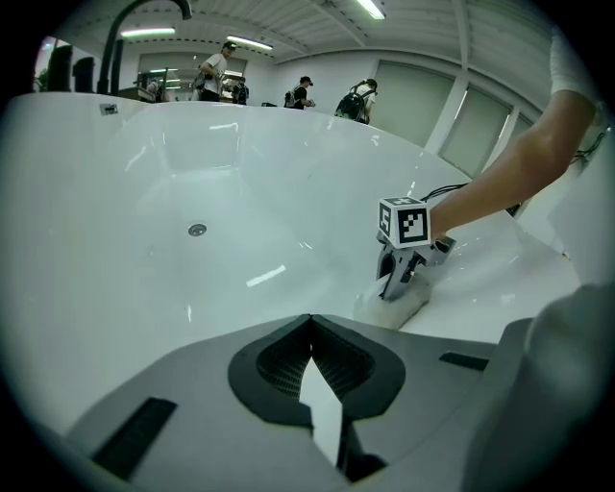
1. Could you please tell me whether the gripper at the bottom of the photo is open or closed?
The gripper looks partly open, with a gap between its dark jaws.
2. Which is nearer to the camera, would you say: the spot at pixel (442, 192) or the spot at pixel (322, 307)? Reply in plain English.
The spot at pixel (442, 192) is closer.
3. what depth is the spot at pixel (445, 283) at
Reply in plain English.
The depth is 27.4 centimeters.
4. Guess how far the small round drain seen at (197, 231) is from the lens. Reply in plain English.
It's 45.9 centimeters away.
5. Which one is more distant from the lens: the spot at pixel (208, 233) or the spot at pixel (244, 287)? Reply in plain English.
The spot at pixel (208, 233), it's more distant.
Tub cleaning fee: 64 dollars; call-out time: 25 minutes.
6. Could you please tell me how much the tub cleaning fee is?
The tub cleaning fee is 64 dollars.
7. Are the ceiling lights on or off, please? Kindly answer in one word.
On
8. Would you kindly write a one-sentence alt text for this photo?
A fisheye view from a gripper shows a large glossy white tub, with a person's arm working a second device at the right and several people in the background.
